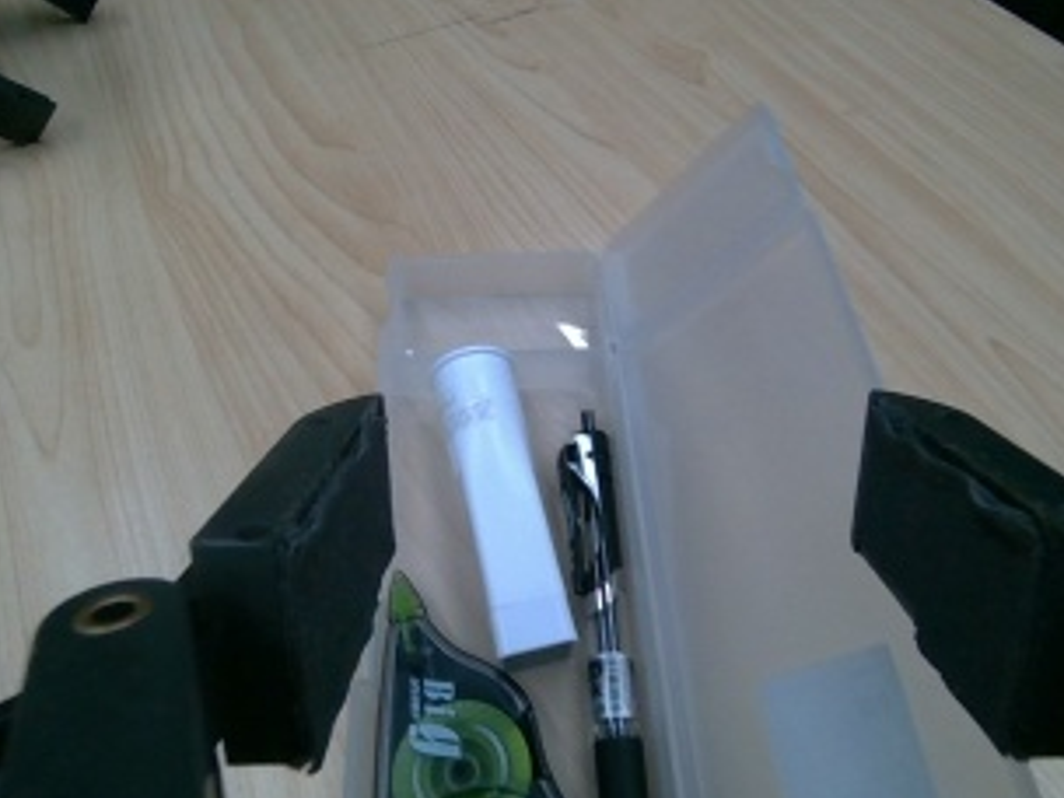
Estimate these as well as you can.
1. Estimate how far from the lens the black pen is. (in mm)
200 mm
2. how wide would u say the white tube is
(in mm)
18 mm
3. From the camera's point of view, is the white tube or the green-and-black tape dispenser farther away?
The white tube
